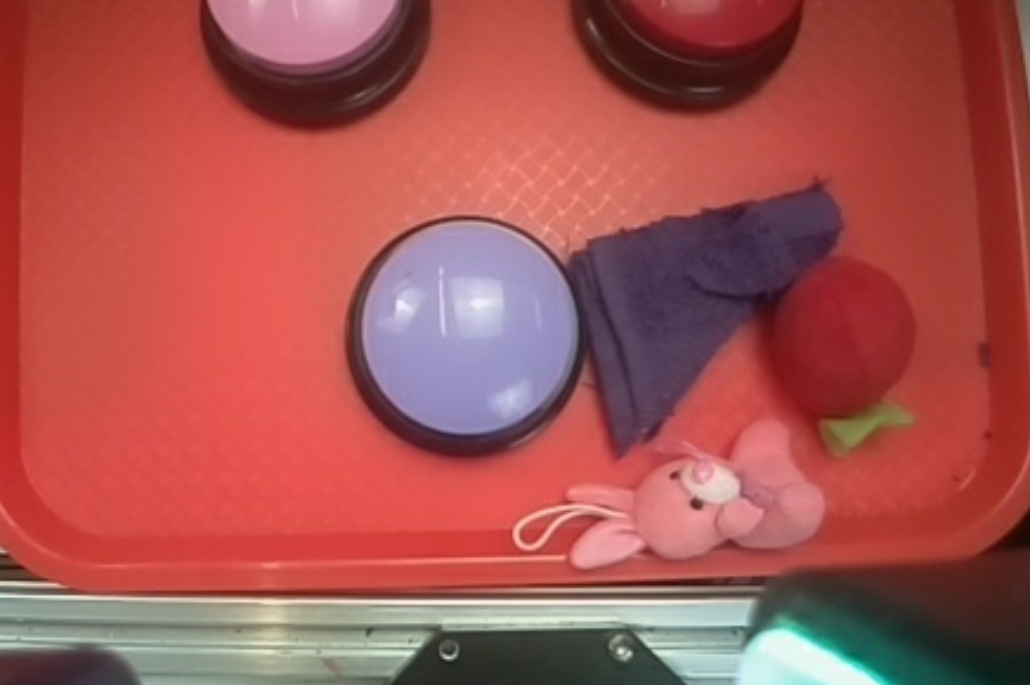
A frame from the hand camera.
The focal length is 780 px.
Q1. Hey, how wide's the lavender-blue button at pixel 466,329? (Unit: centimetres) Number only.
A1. 8

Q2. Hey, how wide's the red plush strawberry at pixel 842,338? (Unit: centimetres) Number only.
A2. 5

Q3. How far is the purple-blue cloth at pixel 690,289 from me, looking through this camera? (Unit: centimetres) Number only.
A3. 28

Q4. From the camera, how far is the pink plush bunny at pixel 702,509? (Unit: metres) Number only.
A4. 0.26

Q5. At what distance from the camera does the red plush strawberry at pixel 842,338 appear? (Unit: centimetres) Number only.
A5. 26

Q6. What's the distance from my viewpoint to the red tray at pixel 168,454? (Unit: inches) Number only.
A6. 11

